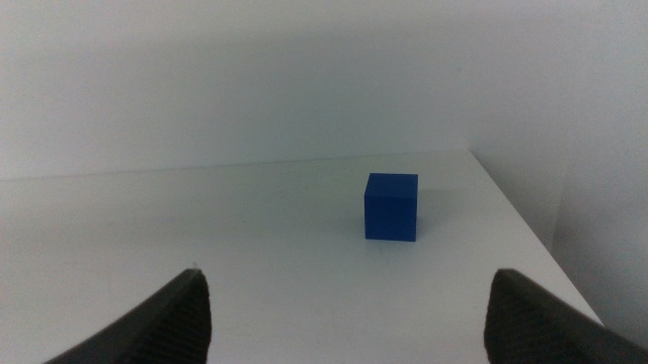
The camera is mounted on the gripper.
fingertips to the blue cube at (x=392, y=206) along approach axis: 30.7cm.
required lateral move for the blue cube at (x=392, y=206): Right.
